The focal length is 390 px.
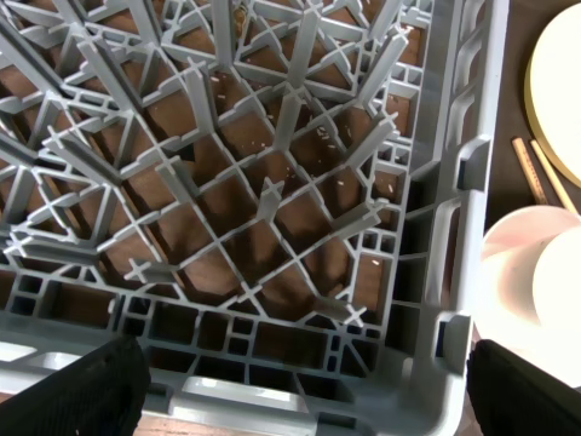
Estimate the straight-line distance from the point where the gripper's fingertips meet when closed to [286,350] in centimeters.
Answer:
18.3

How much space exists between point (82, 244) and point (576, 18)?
17.09 inches

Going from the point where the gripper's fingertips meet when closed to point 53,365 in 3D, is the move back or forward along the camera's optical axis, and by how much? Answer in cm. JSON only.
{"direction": "forward", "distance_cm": 10.4}

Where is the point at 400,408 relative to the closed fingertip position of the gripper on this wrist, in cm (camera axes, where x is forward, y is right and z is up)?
(11.8, 5.7, -7.2)

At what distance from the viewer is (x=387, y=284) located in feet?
0.90

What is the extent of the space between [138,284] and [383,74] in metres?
0.21

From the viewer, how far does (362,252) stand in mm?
278

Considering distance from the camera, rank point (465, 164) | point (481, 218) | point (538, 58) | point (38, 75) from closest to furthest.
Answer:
point (481, 218) → point (465, 164) → point (38, 75) → point (538, 58)

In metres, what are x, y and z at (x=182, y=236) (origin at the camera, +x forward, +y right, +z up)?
(0.276, -0.075, -0.013)

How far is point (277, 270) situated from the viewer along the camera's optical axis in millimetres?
268

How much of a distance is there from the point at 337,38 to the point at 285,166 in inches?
4.62

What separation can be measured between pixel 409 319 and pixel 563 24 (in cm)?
29.2

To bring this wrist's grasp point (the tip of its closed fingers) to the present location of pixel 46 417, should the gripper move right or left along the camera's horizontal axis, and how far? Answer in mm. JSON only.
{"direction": "left", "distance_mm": 42}

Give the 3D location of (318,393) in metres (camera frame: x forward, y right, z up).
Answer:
(0.258, 0.019, -0.116)

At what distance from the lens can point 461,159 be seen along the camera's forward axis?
224 millimetres

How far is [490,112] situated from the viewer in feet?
0.70

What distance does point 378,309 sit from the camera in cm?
28.0

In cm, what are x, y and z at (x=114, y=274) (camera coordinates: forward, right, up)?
(26.7, -11.7, -3.8)

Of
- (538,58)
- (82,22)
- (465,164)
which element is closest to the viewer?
(465,164)

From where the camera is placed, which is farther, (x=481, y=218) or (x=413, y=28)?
(x=413, y=28)

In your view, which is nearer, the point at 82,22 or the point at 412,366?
the point at 412,366

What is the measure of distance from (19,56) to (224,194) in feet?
0.46

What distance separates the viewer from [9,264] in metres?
0.25

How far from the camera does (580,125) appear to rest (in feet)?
1.07

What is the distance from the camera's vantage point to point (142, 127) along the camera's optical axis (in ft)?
0.92

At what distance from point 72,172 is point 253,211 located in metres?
0.12

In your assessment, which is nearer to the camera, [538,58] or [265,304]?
[265,304]
